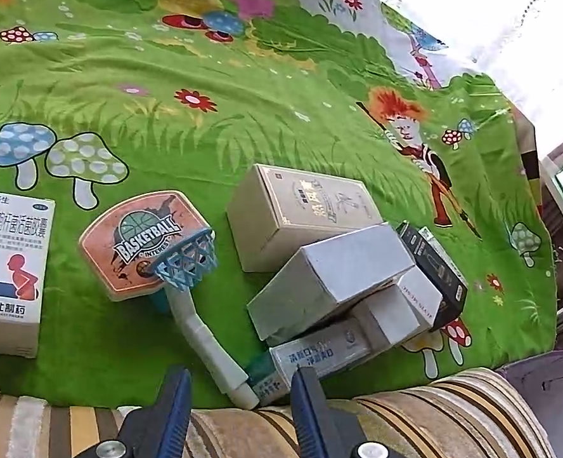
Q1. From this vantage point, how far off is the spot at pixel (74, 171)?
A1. 23.0 centimeters

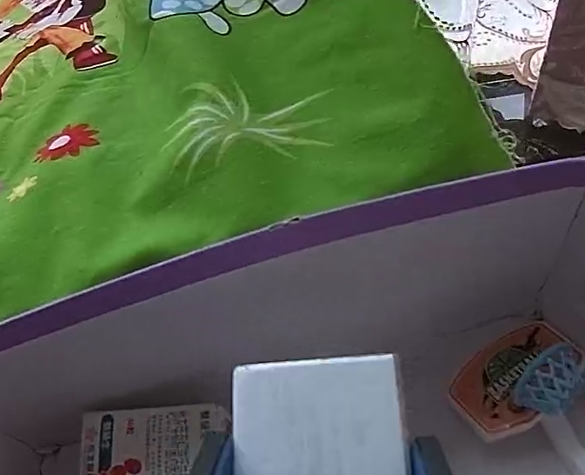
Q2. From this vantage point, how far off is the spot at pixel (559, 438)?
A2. 21.9 centimeters

